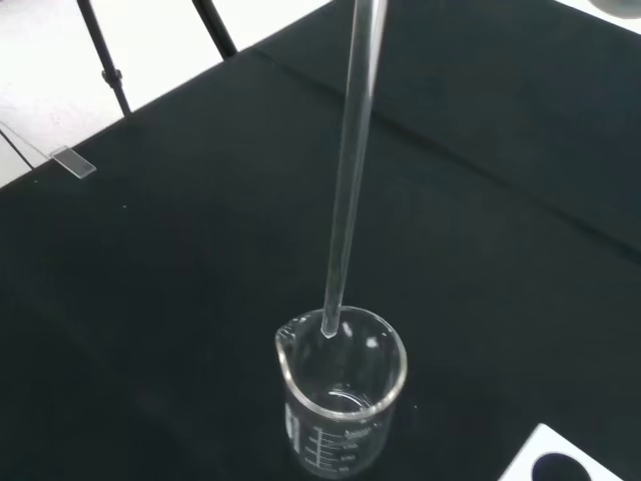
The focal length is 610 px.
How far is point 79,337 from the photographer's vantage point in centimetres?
44.4

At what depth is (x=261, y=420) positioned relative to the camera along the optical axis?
406 mm

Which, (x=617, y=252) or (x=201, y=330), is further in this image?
(x=617, y=252)

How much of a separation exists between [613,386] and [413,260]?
0.558 ft

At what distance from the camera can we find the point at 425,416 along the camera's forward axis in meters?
0.412

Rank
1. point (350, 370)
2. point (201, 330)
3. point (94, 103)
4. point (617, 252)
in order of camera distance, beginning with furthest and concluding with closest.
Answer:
point (94, 103) > point (617, 252) > point (201, 330) > point (350, 370)

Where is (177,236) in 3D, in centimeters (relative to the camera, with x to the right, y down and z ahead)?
(-12.1, -0.3, 51.0)

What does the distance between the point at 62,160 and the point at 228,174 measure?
0.153 meters

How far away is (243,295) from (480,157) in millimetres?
271

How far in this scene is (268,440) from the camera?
0.397 meters

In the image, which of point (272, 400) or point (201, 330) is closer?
point (272, 400)

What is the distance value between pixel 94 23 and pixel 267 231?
2.480 feet

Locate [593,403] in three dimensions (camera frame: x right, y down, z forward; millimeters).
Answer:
(185, 111, 423)

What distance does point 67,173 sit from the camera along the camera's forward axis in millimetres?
556

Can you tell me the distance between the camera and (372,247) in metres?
0.510

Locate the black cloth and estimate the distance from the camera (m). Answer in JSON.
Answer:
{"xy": [150, 251], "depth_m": 0.499}

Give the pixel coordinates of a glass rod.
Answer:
[351,170]

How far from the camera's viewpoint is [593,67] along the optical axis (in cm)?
69.8

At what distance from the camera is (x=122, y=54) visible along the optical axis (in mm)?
1782
